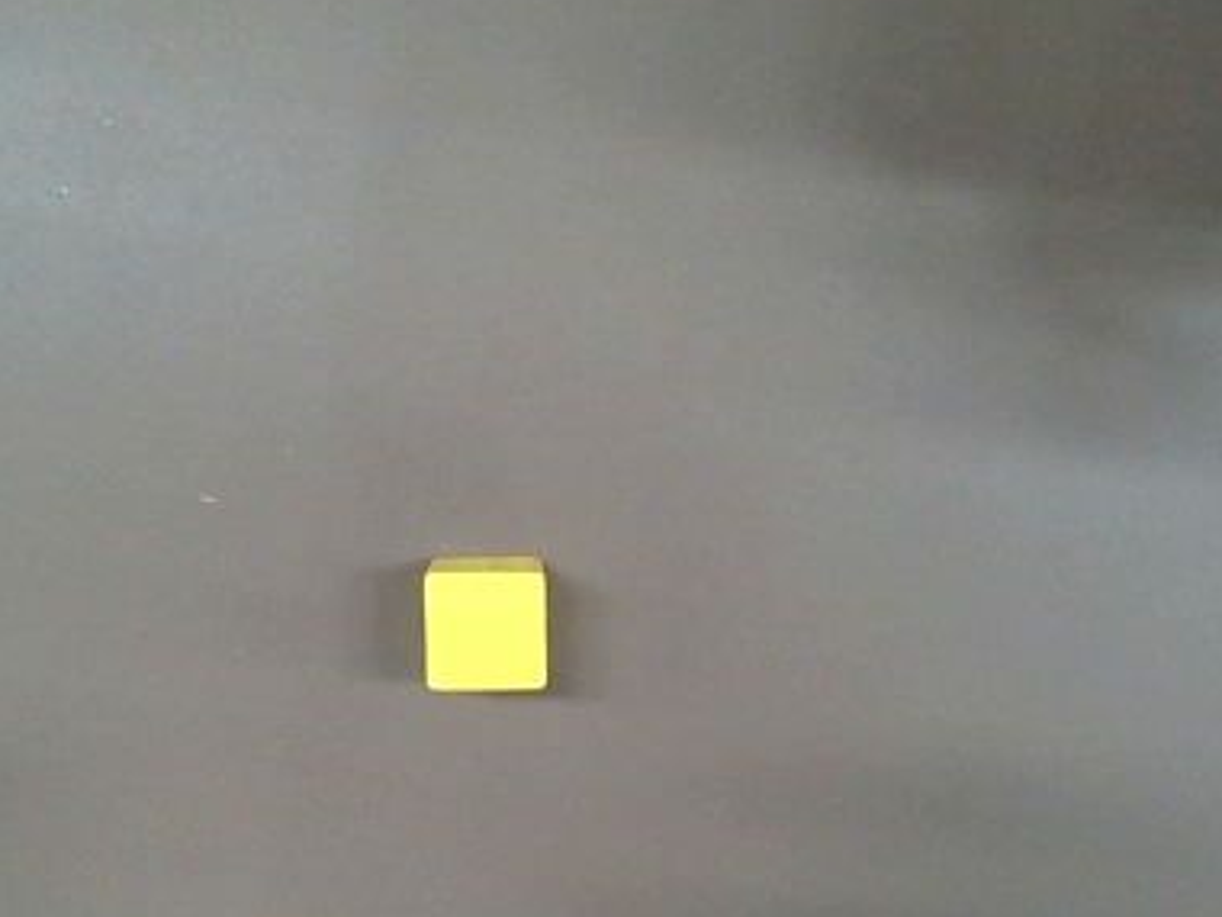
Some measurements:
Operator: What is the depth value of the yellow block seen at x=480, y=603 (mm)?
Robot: 512 millimetres
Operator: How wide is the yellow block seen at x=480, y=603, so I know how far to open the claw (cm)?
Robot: 4.9 centimetres
